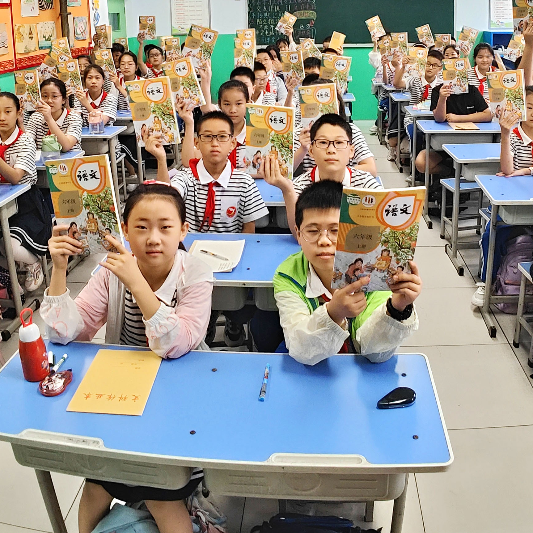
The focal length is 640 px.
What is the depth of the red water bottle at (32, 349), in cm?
170.8
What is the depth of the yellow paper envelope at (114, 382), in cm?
168.2
